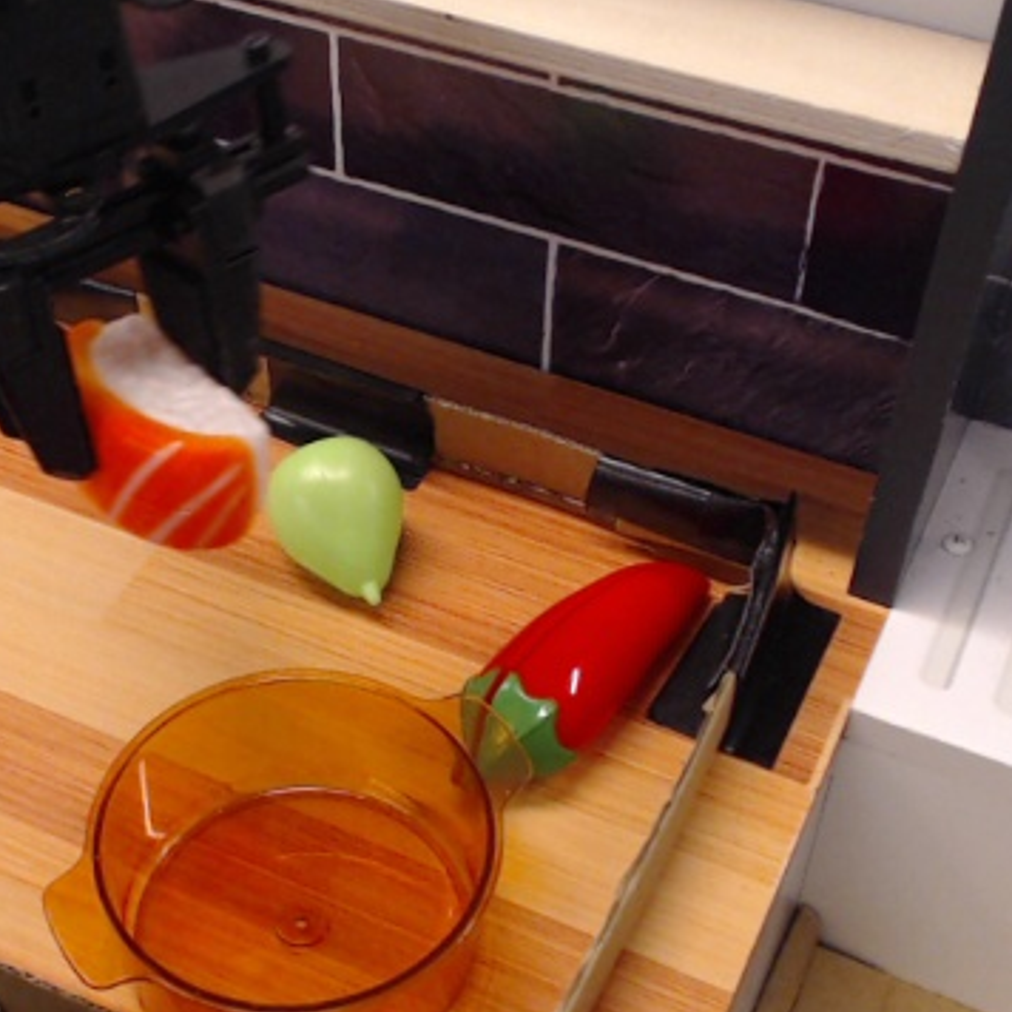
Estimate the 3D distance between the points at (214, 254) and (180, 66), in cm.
3.9
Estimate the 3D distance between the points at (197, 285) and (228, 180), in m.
0.024
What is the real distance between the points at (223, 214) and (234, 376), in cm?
3.7
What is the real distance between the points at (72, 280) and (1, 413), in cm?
3.7
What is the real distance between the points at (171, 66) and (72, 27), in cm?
4.3
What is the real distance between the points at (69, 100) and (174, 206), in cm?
3.5
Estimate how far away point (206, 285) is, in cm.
35.0
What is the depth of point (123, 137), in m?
0.326
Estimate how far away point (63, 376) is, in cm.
33.8
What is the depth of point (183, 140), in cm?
34.8
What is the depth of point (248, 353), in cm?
36.5
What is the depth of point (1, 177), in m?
0.320
